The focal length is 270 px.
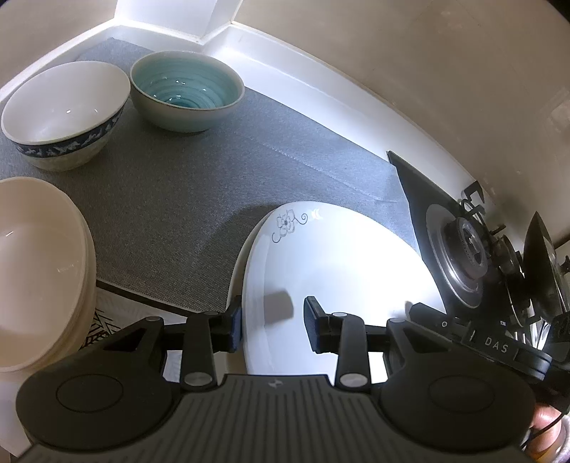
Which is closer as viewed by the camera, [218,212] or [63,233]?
[63,233]

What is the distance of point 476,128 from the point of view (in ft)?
1.434

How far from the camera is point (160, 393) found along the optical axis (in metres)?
0.052

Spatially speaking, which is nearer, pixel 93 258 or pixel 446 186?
pixel 93 258

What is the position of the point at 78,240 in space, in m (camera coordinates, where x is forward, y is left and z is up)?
(0.113, 0.109, -0.001)

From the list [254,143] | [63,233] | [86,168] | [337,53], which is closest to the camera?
[63,233]

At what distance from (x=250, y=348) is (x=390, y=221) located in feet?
0.861

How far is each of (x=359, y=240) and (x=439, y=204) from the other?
328 millimetres

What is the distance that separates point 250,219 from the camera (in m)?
0.230

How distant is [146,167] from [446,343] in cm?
23.8

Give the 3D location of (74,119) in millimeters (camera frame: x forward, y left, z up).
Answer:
(179, 197, 114)

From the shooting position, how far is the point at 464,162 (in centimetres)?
51.7

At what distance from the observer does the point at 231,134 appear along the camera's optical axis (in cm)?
26.7

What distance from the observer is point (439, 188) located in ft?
1.593

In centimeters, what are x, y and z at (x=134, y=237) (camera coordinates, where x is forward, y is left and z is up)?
(17.5, 10.7, 0.1)

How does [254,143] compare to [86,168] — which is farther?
[254,143]

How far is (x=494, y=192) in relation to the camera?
0.562m

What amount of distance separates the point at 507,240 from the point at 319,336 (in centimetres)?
71.9

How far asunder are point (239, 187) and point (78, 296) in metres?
0.169

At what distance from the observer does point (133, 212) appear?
0.183 m

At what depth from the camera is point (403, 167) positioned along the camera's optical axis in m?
0.435

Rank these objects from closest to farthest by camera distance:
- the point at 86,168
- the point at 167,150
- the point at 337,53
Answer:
the point at 86,168 < the point at 167,150 < the point at 337,53

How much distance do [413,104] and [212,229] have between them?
472 millimetres
